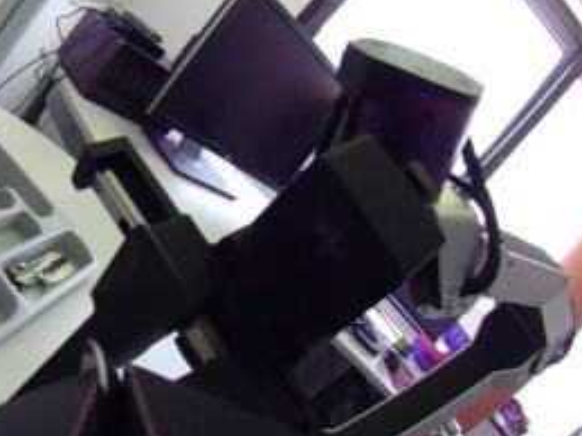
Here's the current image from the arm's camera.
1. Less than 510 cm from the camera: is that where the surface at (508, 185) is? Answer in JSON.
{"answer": true}
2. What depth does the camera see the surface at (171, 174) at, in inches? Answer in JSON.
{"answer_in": 53.8}
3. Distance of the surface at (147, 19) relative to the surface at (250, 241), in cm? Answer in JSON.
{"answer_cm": 217.0}
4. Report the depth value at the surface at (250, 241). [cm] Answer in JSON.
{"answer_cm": 16.3}
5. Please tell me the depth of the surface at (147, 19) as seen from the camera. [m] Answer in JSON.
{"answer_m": 2.060}
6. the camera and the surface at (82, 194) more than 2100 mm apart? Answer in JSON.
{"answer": false}
